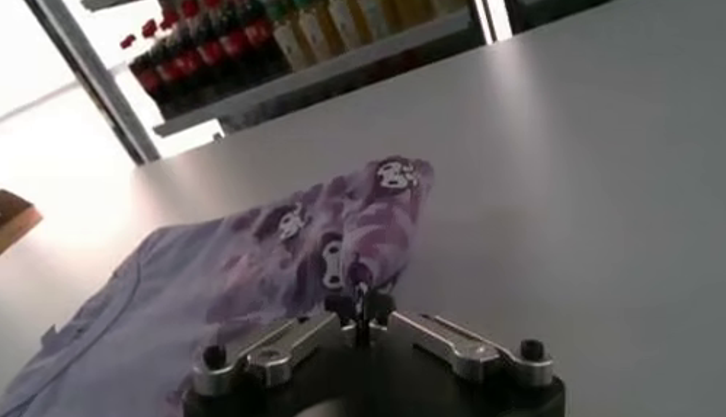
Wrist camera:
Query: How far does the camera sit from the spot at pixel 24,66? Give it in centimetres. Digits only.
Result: 212.3
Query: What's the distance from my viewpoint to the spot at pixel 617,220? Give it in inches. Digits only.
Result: 10.0
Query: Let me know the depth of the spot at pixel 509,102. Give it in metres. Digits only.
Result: 0.409
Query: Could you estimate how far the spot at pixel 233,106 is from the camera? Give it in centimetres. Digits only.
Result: 122.6
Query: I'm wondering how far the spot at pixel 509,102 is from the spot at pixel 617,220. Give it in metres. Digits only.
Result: 0.182
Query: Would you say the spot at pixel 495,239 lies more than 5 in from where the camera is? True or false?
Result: true
